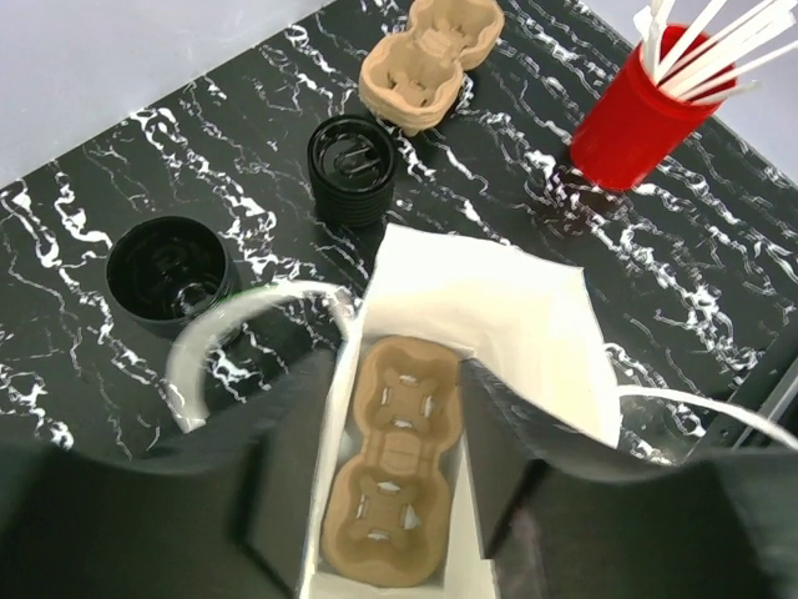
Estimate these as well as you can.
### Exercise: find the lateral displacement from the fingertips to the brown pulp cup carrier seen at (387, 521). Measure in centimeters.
My estimate is 1.1 cm left.

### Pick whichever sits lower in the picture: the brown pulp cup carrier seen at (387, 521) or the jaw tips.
The brown pulp cup carrier seen at (387, 521) is lower in the picture.

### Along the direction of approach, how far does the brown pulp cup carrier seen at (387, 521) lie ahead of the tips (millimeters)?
Approx. 59 mm.

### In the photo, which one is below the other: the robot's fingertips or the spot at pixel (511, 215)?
The robot's fingertips appear below the spot at pixel (511, 215) in the photo.

